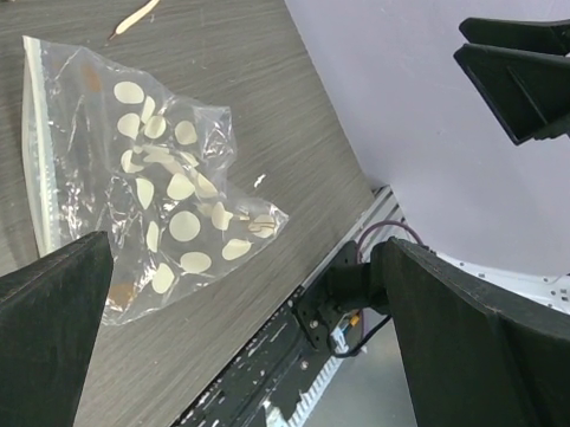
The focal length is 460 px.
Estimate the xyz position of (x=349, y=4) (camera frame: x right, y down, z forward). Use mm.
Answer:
(114, -370, 807)

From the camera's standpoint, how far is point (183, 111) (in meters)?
0.499

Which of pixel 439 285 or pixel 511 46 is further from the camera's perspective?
pixel 511 46

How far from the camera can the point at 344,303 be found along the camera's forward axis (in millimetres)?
664

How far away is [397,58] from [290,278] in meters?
0.444

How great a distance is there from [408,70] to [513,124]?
0.510 meters

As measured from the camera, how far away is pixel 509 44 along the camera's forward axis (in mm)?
402

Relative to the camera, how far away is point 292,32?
798mm

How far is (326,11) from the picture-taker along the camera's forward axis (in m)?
0.831

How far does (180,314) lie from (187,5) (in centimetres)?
40.5

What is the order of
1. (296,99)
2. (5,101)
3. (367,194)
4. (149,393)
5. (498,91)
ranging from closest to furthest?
(498,91) → (5,101) → (149,393) → (296,99) → (367,194)

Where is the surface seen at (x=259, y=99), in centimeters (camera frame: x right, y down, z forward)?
(-3.8, -16.8, 67.7)

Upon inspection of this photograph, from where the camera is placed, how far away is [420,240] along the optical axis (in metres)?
0.951

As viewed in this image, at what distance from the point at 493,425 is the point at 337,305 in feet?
1.952

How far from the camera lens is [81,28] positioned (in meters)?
0.466

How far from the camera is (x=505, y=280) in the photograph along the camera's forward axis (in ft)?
1.910

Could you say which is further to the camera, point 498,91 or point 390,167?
point 390,167

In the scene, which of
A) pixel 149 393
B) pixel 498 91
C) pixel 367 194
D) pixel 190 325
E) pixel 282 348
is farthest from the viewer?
pixel 367 194

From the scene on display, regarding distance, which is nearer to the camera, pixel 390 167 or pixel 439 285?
pixel 439 285

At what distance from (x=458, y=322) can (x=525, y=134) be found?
11.36 inches

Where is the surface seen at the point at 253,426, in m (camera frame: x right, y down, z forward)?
(-0.035, 0.235, 0.522)

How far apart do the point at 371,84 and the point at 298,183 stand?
0.929 feet

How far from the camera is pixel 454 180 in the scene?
86.2cm
